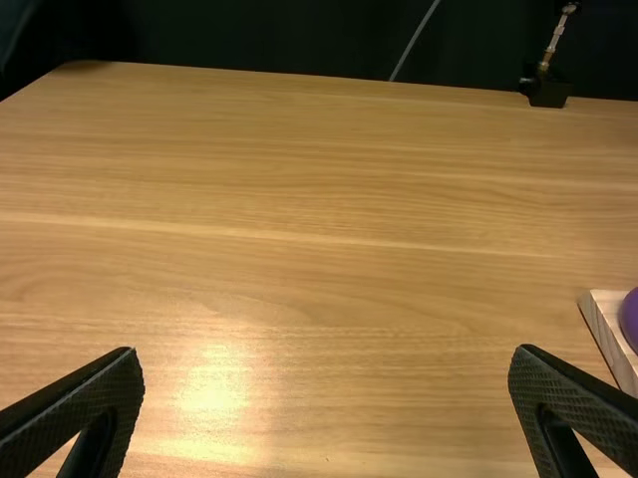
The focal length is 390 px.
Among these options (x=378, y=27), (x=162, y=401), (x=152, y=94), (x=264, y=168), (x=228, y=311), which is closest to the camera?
(x=162, y=401)

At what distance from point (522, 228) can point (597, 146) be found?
0.218 meters

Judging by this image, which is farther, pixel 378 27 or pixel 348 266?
pixel 378 27

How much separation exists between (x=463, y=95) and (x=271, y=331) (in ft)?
1.524

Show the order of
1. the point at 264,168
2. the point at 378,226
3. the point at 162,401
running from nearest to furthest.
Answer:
1. the point at 162,401
2. the point at 378,226
3. the point at 264,168

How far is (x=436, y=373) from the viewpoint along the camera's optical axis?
0.231 metres

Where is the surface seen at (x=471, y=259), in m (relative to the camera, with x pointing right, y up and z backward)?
(0.116, -0.017, -0.305)

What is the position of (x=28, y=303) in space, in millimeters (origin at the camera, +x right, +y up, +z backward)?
(-193, -43, -252)

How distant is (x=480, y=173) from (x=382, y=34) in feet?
0.927

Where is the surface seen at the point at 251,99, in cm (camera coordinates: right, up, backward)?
(-9.1, 17.9, -50.3)

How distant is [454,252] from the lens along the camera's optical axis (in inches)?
12.20

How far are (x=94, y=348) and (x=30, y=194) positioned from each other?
0.619 feet

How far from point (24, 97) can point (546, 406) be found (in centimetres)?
60.9

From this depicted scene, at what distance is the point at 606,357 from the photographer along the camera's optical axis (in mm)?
243

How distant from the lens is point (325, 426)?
0.205 m

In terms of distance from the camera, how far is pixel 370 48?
0.564 metres

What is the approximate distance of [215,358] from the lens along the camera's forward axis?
230mm

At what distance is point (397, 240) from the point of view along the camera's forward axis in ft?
1.042

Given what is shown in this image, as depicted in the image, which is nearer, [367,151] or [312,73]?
[367,151]

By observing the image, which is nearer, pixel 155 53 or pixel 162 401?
pixel 162 401

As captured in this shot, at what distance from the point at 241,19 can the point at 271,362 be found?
1.658ft

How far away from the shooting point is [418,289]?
11.03 inches

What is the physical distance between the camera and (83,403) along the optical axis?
6.5cm
